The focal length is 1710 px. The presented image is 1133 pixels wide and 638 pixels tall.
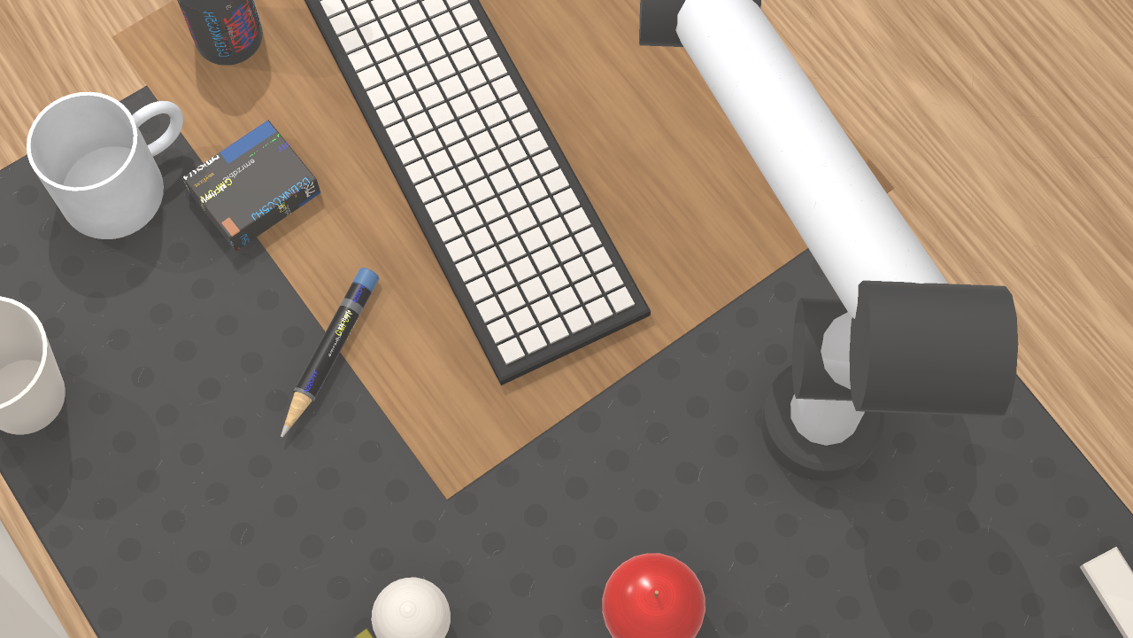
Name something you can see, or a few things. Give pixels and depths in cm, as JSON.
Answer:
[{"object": "ball", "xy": [411, 610], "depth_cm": 120.3}, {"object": "mug", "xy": [93, 153], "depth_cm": 139.0}]

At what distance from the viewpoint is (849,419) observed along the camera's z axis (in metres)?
1.216

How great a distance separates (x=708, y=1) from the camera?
3.451 ft

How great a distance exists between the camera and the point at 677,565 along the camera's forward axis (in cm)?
121.5

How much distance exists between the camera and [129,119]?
130.5 cm

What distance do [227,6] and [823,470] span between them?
0.587 meters

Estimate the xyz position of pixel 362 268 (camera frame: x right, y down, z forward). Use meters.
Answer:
(-0.160, -0.040, 1.340)

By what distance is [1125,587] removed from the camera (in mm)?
1255

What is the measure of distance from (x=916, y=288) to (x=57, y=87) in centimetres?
151.8

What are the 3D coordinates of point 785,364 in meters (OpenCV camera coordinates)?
(0.171, 0.036, 1.329)

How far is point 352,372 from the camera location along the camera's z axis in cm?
132.7

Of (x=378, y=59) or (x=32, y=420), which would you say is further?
(x=378, y=59)

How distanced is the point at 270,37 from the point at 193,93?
80mm

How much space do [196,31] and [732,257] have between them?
1.538 ft

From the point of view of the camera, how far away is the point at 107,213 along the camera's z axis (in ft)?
4.350

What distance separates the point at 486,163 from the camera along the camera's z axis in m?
1.371

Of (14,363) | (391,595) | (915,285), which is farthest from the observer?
(14,363)

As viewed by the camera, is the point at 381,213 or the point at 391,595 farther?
the point at 381,213
